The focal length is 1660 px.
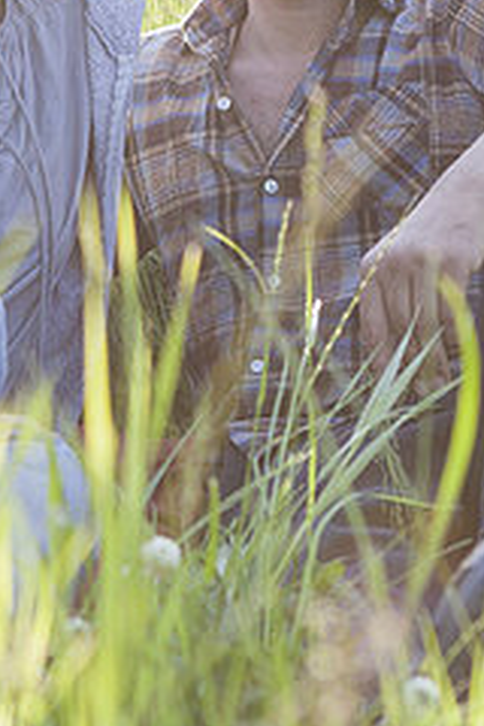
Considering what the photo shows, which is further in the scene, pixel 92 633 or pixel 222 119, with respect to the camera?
pixel 222 119

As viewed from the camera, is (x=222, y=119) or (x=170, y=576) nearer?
(x=170, y=576)

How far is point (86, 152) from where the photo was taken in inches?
112

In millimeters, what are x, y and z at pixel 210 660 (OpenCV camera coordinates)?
(-27, 247, 1380)

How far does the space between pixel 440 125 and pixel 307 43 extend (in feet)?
0.99

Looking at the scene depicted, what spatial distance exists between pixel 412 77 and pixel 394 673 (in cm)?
168

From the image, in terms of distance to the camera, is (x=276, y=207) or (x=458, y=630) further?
(x=276, y=207)

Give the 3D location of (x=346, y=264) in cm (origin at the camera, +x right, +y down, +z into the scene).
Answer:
(18, -17, 285)

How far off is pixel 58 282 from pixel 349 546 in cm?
72

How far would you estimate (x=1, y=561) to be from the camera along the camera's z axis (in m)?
1.11

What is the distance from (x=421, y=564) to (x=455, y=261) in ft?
2.97

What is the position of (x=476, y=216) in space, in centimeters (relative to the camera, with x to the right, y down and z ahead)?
(32, -20, 226)

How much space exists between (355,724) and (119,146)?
157cm

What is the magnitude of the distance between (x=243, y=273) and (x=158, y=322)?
0.25m

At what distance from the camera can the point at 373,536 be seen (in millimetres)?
2332

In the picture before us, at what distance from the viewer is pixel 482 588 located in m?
1.76

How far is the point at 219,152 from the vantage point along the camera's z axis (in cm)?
294

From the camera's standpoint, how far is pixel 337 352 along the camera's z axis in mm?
2779

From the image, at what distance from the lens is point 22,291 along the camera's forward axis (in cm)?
271

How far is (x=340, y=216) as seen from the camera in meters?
2.86

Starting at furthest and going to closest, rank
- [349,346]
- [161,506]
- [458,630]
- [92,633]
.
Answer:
[349,346] → [161,506] → [458,630] → [92,633]

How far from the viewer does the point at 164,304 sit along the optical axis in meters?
3.00

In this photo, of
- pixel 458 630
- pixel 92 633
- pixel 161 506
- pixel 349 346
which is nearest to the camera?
pixel 92 633
